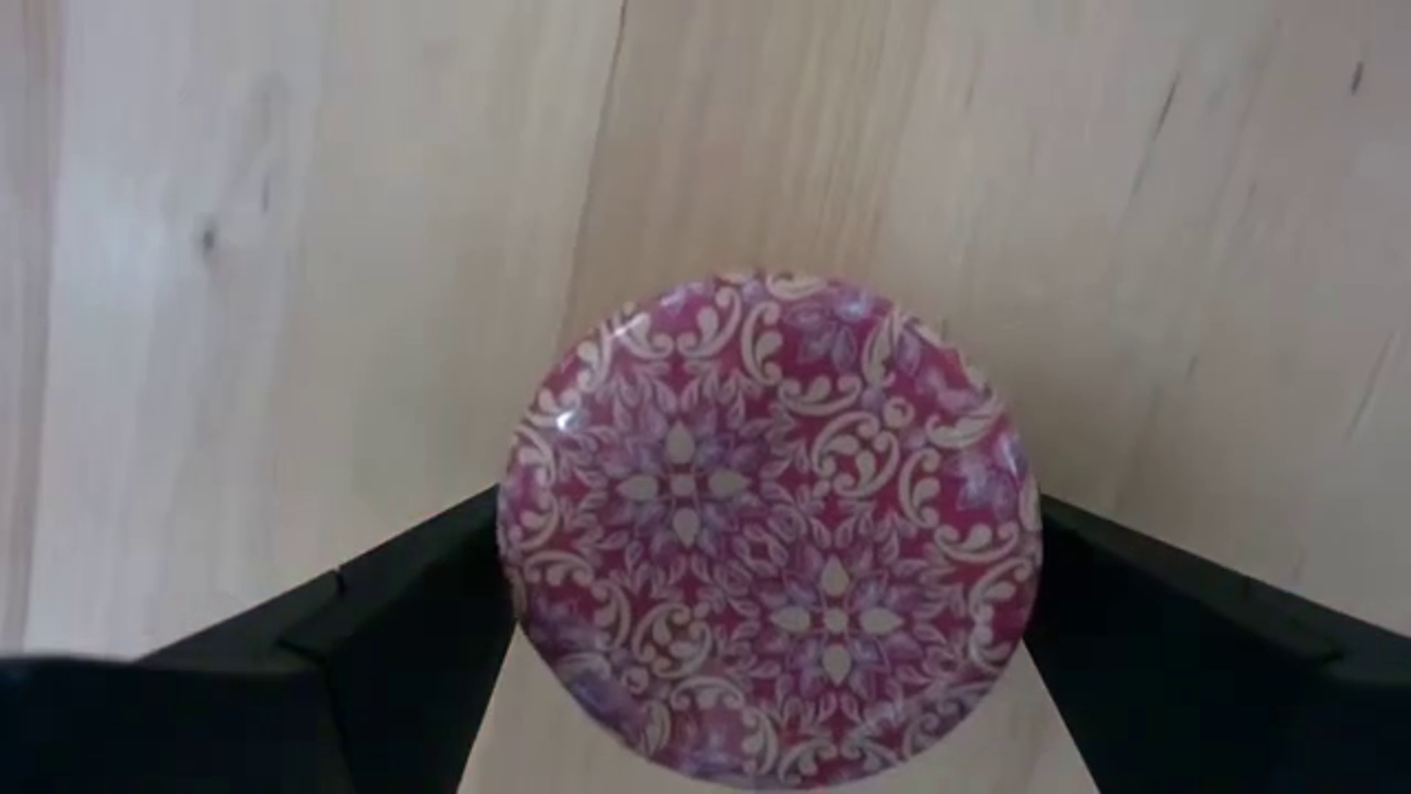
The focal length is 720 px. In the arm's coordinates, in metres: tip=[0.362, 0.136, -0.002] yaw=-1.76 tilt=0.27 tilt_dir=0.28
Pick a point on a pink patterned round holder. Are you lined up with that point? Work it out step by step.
Pink patterned round holder: at (772, 519)
Where the gripper would land: (771, 516)
Offset right in the image ~ 0.001 m
Offset up in the image ~ 0.008 m
Image right, in the arm's axes = (cos(yaw), sin(yaw)) = (cos(-1.76), sin(-1.76)) = (-0.188, -0.982)
Image up, in the arm's axes = (-sin(yaw), cos(yaw)) = (0.982, -0.188)
Move = offset right * image right + offset up * image up = 0.001 * (-0.188, -0.982) + 0.008 * (0.982, -0.188) = (0.008, -0.002) m
Target = tip + move = (0.362, 0.136) + (0.008, -0.002) = (0.370, 0.134) m
Distance to move = sqrt(0.008**2 + (-0.002)**2) = 0.008 m
Lined up (within 0.02 m)? 0.008 < 0.02, so yes
